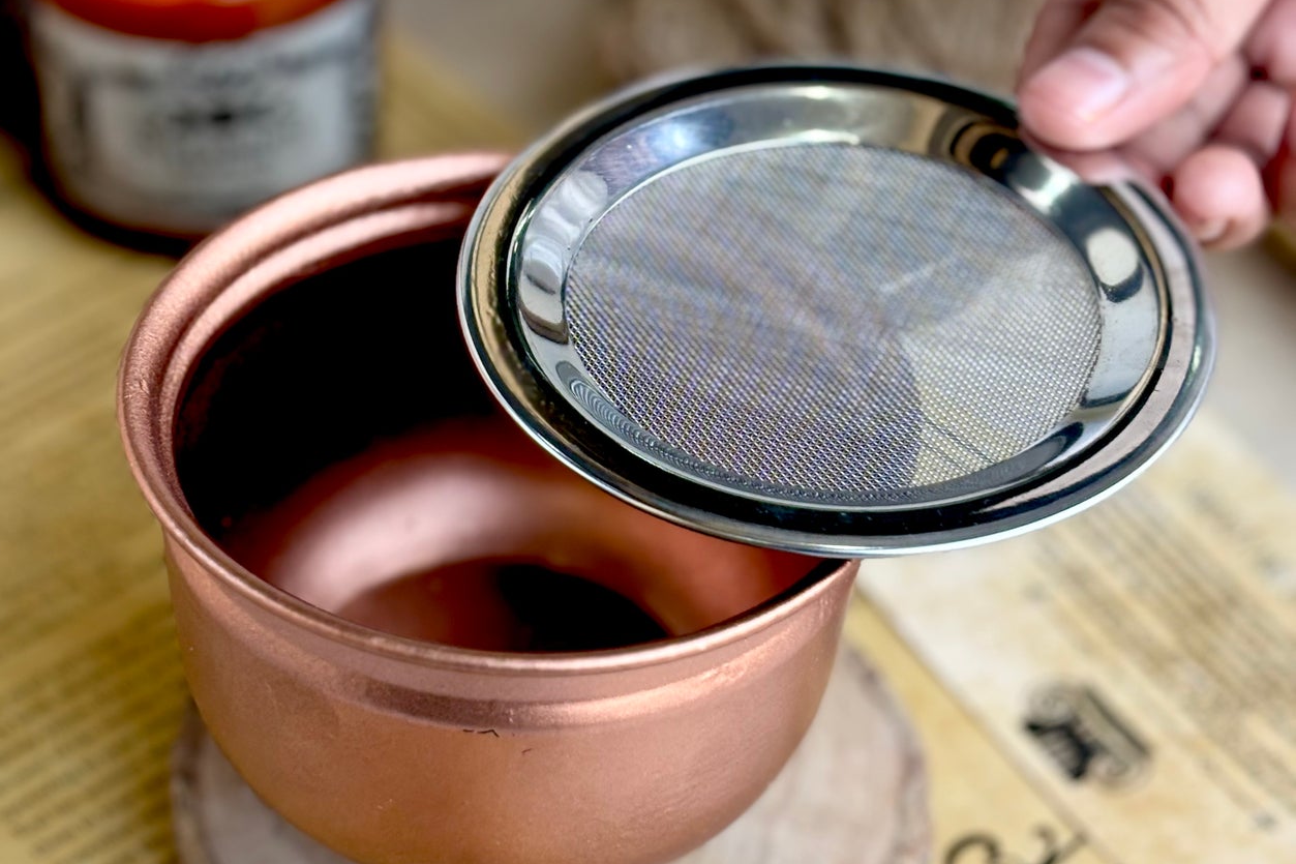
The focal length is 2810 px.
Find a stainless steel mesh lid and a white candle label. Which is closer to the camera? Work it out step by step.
Stainless steel mesh lid: pixel (832, 310), depth ≈ 39.7 cm
White candle label: pixel (204, 112), depth ≈ 51.0 cm
Depths: 39.7 < 51.0
Closer: stainless steel mesh lid
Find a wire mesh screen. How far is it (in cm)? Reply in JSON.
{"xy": [830, 319], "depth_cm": 39.6}
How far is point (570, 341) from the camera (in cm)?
38.1
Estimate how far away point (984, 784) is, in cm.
45.0
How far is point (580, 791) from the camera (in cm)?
36.4
